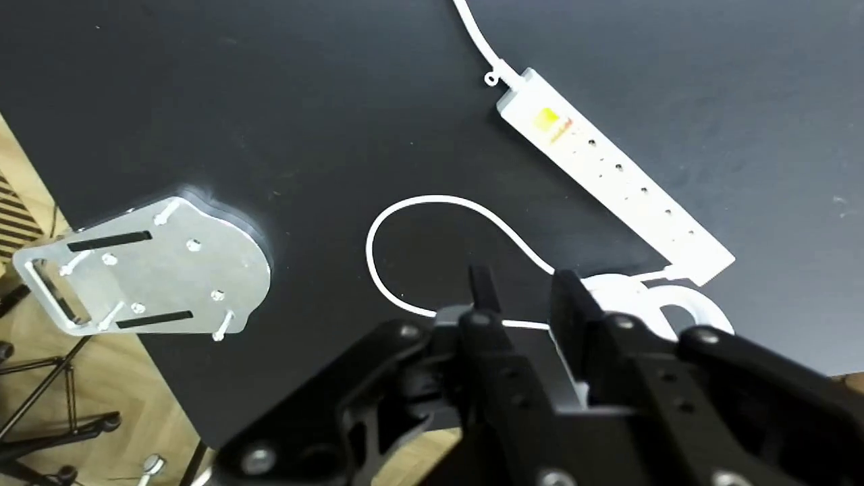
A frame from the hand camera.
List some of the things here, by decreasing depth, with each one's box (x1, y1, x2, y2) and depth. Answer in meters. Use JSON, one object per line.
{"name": "silver metal plate", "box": [13, 196, 271, 341], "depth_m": 0.572}
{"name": "white power strip", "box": [497, 68, 734, 286], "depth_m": 0.478}

